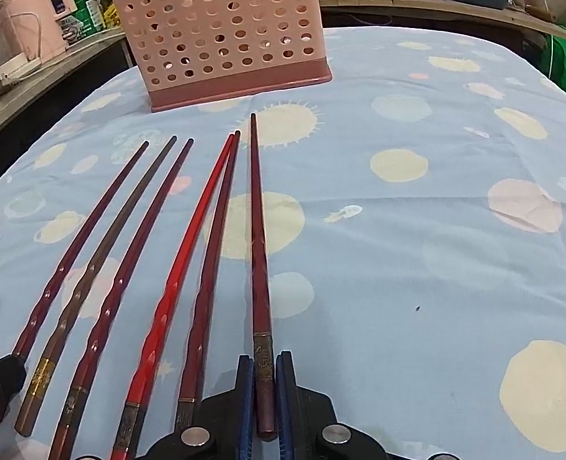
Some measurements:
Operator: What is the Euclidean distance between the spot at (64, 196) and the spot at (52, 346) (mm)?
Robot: 151 millimetres
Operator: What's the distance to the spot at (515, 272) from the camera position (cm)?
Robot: 13.5 centimetres
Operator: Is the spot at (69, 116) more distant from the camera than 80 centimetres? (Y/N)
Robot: N
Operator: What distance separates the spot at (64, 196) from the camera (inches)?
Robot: 9.8 inches
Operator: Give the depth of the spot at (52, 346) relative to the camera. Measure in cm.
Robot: 14.2 centimetres
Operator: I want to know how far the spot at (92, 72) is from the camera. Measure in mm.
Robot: 661 millimetres
